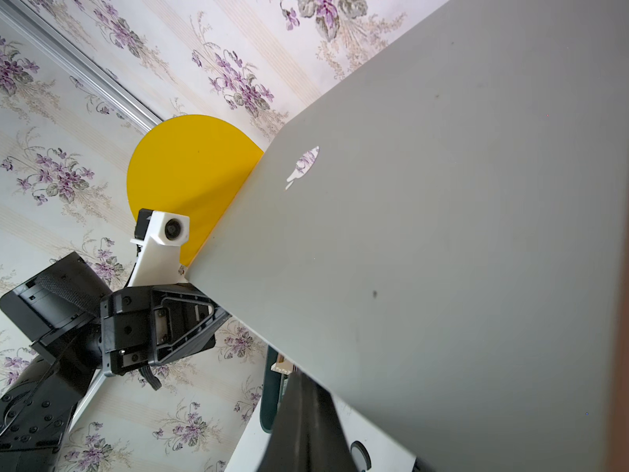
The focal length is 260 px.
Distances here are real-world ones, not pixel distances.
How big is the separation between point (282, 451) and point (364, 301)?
0.137 feet

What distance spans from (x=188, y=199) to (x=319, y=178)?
0.875ft

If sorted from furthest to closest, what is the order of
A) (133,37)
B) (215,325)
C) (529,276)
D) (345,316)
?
(133,37), (215,325), (345,316), (529,276)

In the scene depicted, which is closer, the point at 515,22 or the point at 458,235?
the point at 458,235

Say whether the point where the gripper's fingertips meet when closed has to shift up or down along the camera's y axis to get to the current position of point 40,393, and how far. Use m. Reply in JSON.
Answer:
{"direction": "down", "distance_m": 0.086}

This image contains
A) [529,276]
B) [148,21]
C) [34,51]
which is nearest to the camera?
[529,276]

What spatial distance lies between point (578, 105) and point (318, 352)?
9.4 centimetres

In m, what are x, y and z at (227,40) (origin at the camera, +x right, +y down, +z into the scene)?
(-0.117, -0.244, 0.347)

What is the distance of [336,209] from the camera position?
12.4 cm

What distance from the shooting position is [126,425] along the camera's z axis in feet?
2.037

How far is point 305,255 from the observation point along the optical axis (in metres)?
0.122

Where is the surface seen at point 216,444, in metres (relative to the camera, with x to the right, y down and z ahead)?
(-0.280, 0.551, 0.739)

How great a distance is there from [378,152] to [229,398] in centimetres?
83.9

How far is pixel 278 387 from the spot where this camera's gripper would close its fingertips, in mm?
664

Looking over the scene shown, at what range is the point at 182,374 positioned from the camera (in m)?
0.687

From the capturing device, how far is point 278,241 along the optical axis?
0.152m

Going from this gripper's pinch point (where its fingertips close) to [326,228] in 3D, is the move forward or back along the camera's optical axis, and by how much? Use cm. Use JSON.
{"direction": "forward", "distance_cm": 2.5}

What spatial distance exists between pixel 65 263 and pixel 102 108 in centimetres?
50.5

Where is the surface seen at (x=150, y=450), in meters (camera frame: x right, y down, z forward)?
(-0.416, 0.505, 0.650)

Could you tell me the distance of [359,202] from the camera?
0.113 meters

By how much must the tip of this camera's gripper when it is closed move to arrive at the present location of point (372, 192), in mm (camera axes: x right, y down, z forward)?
(28, -67, 14)

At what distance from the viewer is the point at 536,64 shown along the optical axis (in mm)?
88

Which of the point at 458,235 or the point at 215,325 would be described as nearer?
the point at 458,235

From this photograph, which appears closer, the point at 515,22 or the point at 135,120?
the point at 515,22

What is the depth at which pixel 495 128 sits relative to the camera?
0.084 metres

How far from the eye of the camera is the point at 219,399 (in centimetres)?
74.2

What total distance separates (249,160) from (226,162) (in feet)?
0.119
